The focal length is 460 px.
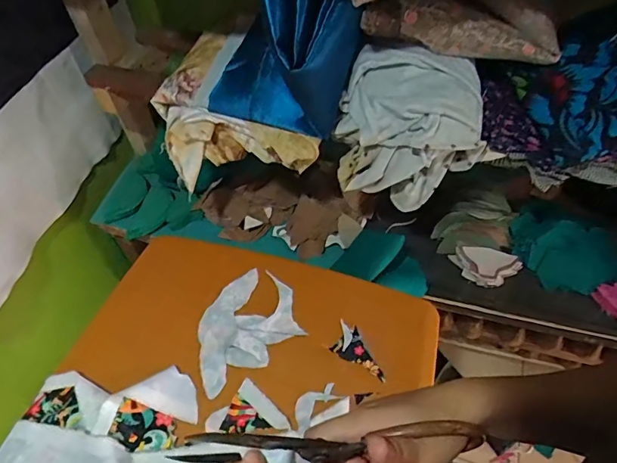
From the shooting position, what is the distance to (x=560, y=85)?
571 mm

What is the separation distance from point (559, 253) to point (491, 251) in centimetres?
12.2

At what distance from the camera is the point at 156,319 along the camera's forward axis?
0.74m

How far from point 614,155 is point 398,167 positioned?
258 mm

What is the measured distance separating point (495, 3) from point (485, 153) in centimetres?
18.4

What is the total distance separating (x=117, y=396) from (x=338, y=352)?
283 millimetres

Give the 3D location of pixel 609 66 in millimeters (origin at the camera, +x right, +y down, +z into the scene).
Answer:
(364, -200, 552)

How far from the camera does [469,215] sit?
789mm

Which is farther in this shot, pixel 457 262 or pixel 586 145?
pixel 457 262

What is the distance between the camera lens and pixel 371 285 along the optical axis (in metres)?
0.66

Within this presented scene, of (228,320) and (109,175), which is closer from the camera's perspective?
(228,320)

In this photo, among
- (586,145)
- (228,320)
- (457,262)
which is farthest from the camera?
(457,262)

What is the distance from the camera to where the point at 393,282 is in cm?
75.9

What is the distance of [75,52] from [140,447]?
2.271 feet

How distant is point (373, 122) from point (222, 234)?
15.56 inches

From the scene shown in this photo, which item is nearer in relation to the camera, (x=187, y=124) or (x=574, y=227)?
(x=187, y=124)

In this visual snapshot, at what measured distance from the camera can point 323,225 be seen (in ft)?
2.79

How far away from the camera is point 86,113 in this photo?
895mm

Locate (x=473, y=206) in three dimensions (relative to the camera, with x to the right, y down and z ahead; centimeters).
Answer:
(28.7, -4.3, 79.3)

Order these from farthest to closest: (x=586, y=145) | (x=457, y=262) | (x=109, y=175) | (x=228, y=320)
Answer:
(x=109, y=175)
(x=457, y=262)
(x=228, y=320)
(x=586, y=145)

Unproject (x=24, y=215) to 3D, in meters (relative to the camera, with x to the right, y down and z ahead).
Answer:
(-0.500, -0.029, 0.804)

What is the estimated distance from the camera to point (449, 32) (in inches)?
22.40

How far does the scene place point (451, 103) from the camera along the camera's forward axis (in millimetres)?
563
